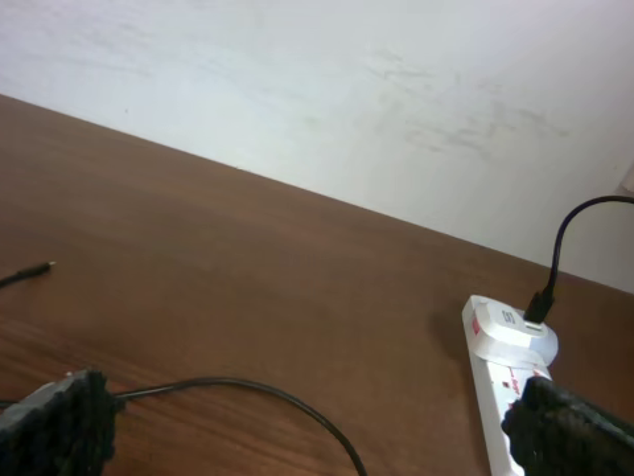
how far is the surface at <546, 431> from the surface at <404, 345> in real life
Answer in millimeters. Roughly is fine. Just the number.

314

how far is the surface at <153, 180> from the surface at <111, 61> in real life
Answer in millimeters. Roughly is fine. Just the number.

201

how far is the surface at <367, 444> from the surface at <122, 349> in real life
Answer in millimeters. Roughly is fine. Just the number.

183

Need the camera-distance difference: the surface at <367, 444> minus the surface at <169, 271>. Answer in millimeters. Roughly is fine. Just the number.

-101

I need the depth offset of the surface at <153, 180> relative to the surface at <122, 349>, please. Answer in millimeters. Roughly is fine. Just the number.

234

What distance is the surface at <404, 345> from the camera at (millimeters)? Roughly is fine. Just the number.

389

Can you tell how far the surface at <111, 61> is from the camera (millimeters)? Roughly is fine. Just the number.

594

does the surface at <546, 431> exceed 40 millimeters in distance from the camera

Yep.

